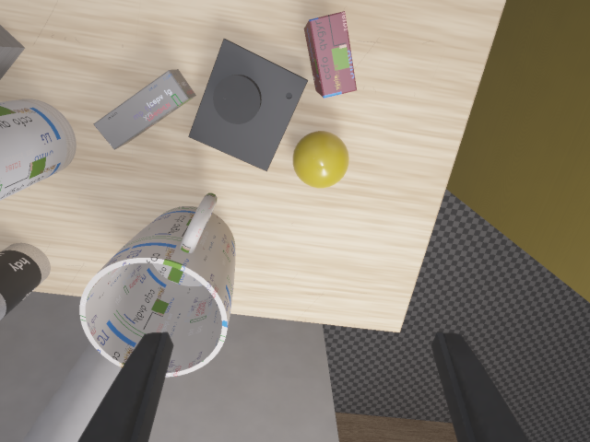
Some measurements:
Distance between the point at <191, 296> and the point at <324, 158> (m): 0.18
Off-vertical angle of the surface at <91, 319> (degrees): 1
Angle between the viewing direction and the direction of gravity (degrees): 23
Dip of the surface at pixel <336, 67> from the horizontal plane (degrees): 0
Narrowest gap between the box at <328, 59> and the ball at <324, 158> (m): 0.03
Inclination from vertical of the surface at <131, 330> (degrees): 3
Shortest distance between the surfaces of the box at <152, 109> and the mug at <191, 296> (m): 0.06
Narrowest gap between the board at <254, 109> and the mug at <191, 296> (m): 0.03
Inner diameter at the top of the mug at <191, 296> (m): 0.09
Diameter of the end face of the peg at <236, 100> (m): 0.03
